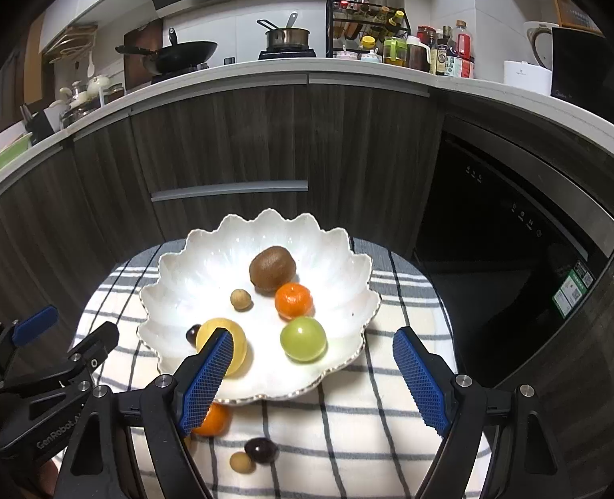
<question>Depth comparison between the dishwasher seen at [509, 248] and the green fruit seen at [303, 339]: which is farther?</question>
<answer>the dishwasher</answer>
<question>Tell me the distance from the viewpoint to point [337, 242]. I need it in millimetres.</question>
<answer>337 millimetres</answer>
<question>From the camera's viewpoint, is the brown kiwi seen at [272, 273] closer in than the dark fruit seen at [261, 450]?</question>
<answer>no</answer>
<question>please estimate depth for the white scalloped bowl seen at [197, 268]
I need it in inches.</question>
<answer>13.3 inches</answer>
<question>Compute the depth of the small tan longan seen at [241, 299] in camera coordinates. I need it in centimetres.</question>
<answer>30.1 centimetres</answer>
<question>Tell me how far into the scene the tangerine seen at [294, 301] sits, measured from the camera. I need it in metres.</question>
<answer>0.282 metres</answer>
